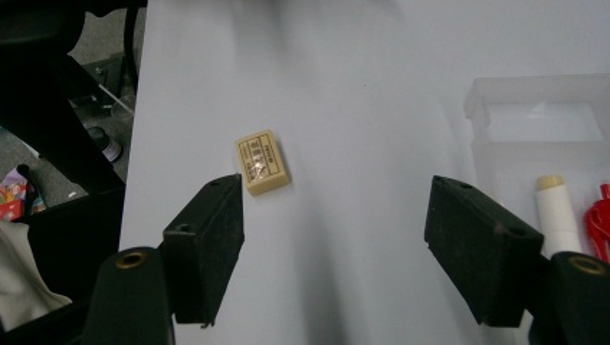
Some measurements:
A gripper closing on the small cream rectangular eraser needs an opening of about 2 centimetres.
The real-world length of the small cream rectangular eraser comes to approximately 3 centimetres.
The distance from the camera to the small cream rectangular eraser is 17 centimetres.
